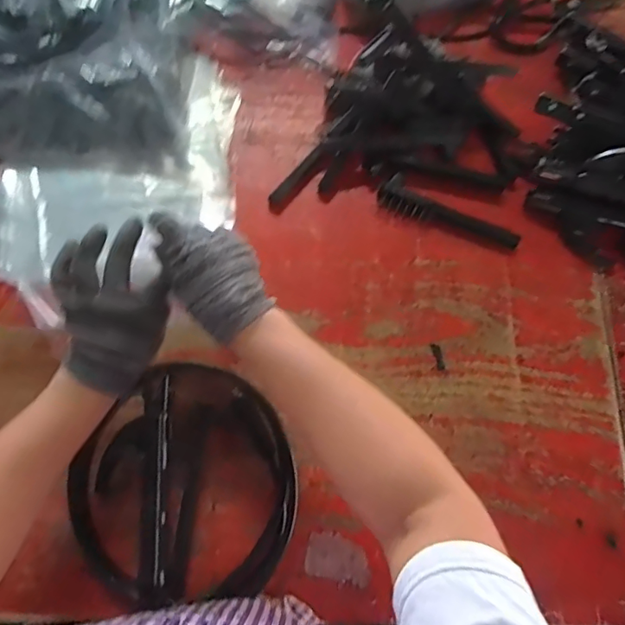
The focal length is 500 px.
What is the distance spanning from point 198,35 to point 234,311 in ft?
1.402

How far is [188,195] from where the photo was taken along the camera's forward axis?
1.927 ft

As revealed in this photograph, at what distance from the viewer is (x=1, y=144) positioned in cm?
58.9

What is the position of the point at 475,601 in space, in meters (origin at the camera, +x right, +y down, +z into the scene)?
(0.086, 0.153, 0.272)

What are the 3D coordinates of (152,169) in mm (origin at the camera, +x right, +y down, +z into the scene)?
(-205, -184, 633)

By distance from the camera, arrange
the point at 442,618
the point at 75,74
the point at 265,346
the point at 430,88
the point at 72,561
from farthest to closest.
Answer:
the point at 430,88, the point at 75,74, the point at 72,561, the point at 265,346, the point at 442,618

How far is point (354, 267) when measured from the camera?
0.609 metres

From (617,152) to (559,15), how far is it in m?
0.279

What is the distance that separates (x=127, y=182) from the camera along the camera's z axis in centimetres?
61.3

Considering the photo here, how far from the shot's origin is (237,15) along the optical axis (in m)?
0.636

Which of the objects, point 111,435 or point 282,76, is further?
point 282,76

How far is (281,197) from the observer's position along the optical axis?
24.45 inches

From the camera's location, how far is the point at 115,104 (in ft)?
1.941

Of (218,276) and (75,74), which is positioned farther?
(75,74)

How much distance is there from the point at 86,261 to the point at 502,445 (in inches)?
18.20

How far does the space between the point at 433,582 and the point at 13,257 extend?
54.6 centimetres

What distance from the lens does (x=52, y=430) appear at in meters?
0.409

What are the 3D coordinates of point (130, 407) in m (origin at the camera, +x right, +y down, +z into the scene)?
(-0.196, 0.102, 0.535)

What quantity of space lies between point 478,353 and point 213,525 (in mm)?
346

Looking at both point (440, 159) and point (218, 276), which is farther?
point (440, 159)

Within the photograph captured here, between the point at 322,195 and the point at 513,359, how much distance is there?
0.299m

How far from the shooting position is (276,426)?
0.533 meters

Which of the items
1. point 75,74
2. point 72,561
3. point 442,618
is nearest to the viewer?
point 442,618
